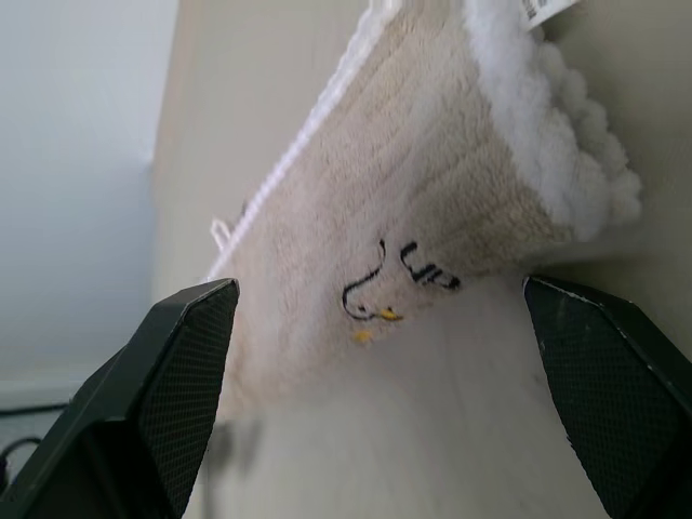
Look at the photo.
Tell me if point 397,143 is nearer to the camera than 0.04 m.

No.

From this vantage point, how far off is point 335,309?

~0.135 m.

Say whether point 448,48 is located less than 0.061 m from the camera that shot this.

No.

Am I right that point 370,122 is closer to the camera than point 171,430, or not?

No.

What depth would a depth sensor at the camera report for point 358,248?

~0.117 m.

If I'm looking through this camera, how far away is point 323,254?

~0.132 m.

